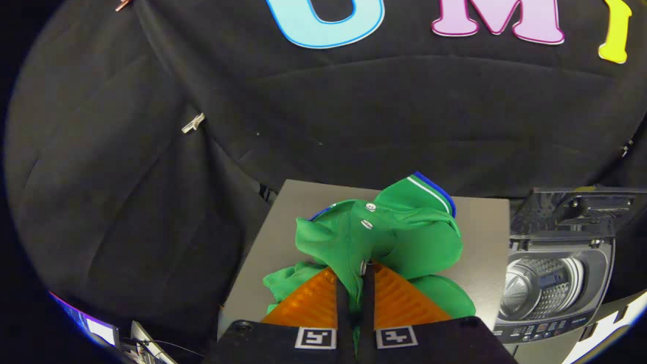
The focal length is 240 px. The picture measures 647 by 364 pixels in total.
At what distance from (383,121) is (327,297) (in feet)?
2.32

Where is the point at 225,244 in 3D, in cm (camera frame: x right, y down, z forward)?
(-43.8, 32.2, 95.1)

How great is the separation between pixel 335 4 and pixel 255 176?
926mm

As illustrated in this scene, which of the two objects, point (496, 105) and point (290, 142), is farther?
point (290, 142)

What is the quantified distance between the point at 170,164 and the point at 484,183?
1240 mm

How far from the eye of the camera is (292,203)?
0.41 metres

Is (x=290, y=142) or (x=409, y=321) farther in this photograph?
(x=290, y=142)

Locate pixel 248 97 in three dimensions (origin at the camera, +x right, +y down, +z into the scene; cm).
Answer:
(-28.2, -33.6, 77.8)

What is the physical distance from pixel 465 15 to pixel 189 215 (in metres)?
1.14

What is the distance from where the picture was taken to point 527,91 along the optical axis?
1.426ft

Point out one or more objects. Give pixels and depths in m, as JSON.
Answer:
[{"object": "grey bench", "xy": [263, 243], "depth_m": 0.377}]

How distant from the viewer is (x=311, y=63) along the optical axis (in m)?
0.60

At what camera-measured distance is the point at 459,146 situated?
70.7cm

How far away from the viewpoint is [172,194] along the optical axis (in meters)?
0.76

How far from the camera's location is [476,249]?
10.31 inches

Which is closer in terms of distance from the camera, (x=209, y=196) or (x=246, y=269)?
(x=246, y=269)

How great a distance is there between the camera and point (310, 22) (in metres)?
0.47

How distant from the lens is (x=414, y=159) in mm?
834
